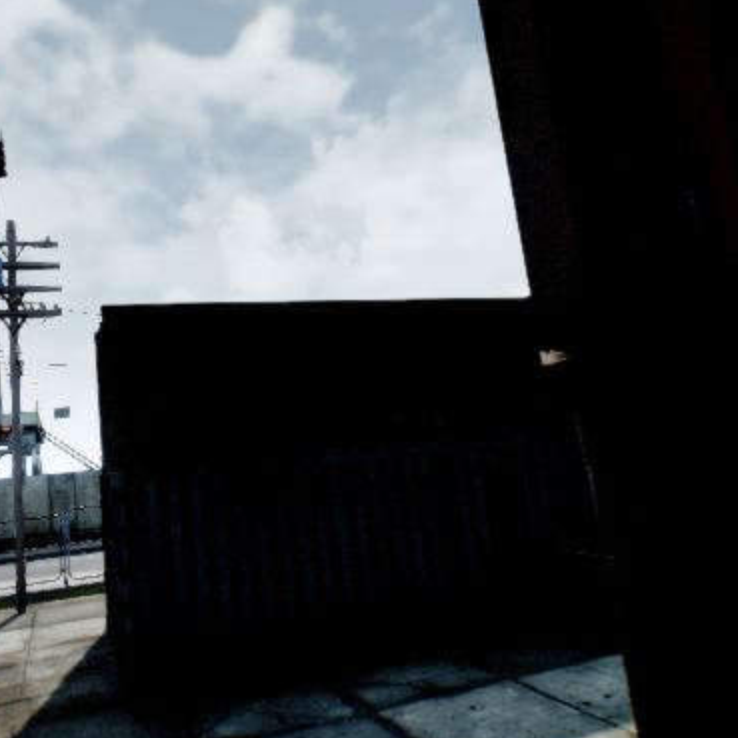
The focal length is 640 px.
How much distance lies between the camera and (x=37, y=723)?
7629 mm

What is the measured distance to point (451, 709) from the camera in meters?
7.65

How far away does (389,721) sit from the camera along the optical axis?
737 centimetres

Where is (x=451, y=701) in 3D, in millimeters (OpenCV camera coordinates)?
(867, 3853, 7882)

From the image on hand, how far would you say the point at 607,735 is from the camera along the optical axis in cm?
688

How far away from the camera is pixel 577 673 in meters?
8.65

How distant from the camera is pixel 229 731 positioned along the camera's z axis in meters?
7.23

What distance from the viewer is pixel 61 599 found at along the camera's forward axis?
15836 mm

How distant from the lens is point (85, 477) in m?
30.2

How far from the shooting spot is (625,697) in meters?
7.83
